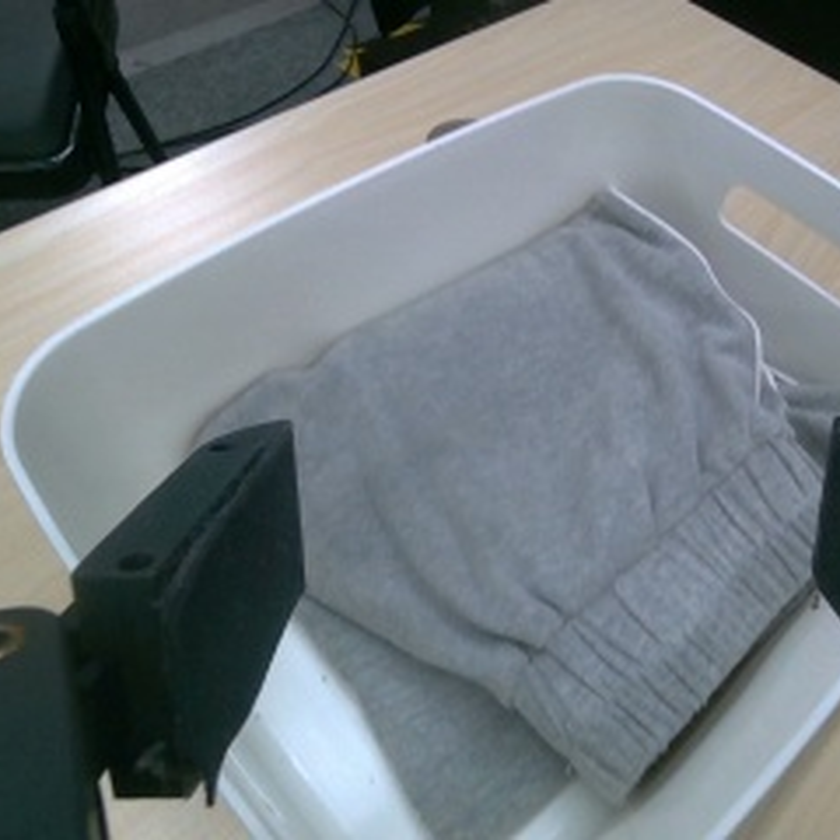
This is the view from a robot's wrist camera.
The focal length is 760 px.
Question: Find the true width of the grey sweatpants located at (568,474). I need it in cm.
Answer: About 17.5 cm.

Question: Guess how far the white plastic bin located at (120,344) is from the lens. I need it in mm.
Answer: About 218 mm.

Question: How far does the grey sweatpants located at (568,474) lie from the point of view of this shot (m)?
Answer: About 0.265 m.

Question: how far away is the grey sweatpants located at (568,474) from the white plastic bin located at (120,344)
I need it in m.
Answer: About 0.148 m.

